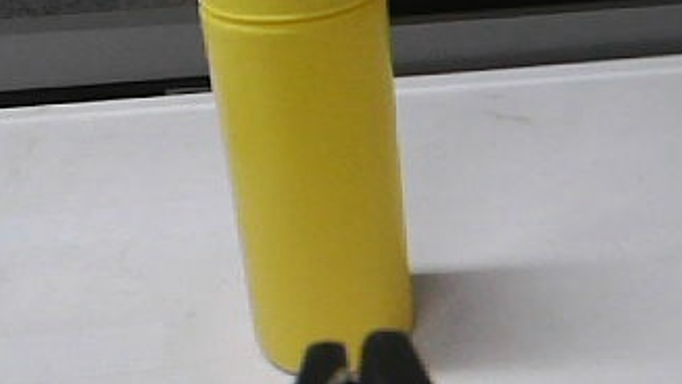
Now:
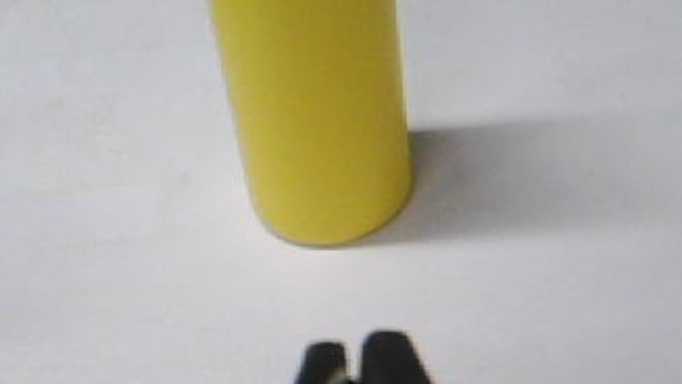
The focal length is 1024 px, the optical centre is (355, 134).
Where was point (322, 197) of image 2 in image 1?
[325, 323]
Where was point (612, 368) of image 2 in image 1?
out of view
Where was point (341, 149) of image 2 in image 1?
[344, 273]
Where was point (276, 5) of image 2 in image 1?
[285, 126]
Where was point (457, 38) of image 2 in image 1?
[459, 191]
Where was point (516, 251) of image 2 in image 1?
[516, 382]
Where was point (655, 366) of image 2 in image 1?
out of view
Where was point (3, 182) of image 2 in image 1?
[14, 318]
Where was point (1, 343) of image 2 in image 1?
out of view
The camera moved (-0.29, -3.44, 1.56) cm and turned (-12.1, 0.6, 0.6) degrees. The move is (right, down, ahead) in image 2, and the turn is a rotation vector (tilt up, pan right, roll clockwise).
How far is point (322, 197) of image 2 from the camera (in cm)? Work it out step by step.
In image 1: (325, 323)
Lens distortion: small
With the camera's turn undone = (325, 323) rotated by (12.1, -0.6, -0.6) degrees = (316, 105)
Parallax in y = 105 − 197 = -92 px
Pixels from centre = 105 − 134 = -29 px
Depth = (focal length × move down − pixels from centre × move ahead) / parallax = (1024 × (-3.44) − (-29) × 1.56) / (-92) = (-3522.56 − (-45.24)) / (-92) = -3477.32 / (-92) = 37.8 cm
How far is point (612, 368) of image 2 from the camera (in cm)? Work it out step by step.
In image 1: out of view, so can't triangulate
Depth ≈ 33.8 cm
